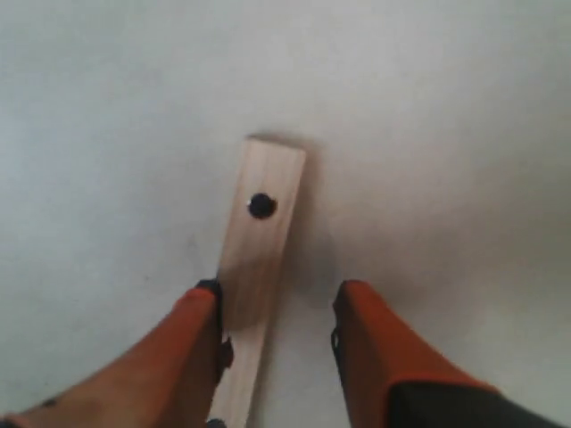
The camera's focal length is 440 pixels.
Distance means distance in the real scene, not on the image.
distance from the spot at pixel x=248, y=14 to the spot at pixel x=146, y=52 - 1.2 inches
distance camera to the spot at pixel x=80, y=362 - 5.6 inches
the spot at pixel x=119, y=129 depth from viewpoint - 4.9 inches
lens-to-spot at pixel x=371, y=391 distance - 3.4 inches
